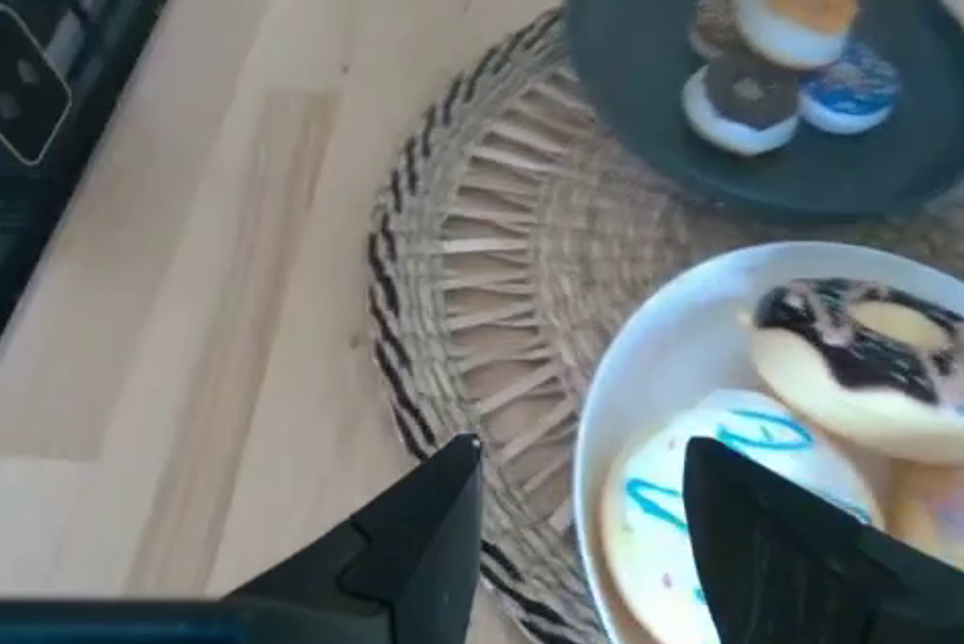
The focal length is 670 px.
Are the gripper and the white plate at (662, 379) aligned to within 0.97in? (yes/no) no
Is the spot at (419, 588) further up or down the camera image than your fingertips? down
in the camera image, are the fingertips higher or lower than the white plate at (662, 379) lower
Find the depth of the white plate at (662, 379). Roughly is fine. 9in
